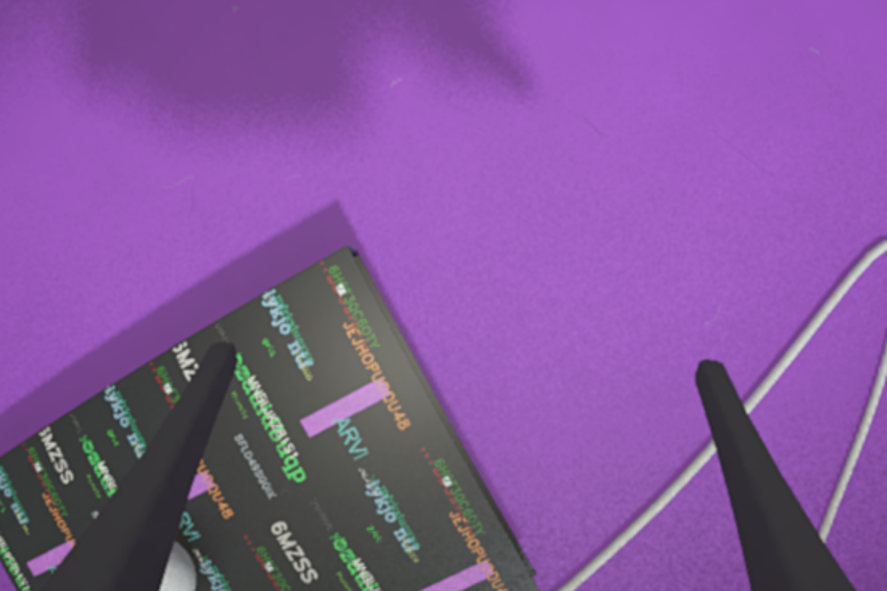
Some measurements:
Measured from the fingertips, the book is 100 mm away.
Measured from the fingertips, the spot at pixel <115, 313> is 151 mm away.
